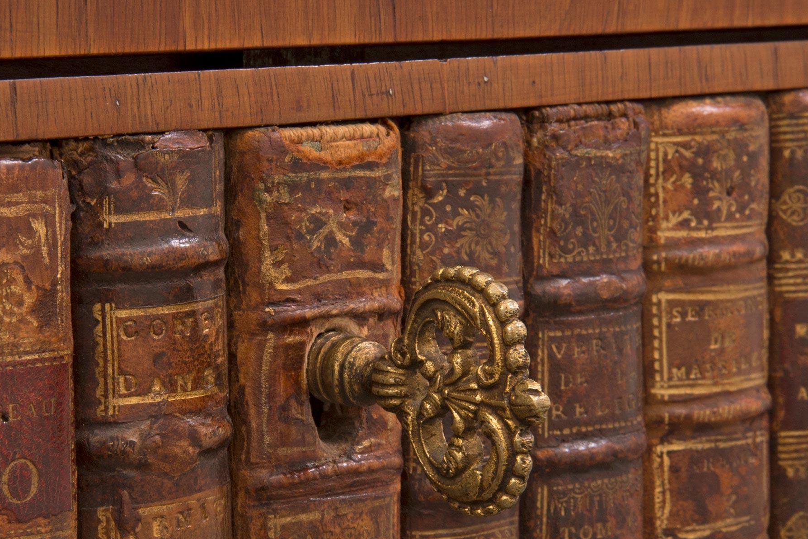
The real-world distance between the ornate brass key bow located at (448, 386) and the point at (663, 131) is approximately 8.5cm.
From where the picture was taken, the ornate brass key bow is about 38.7cm away.
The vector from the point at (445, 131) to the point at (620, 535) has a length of 8.4cm.
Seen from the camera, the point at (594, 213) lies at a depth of 43.4cm.
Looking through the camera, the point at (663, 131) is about 44.5cm away.
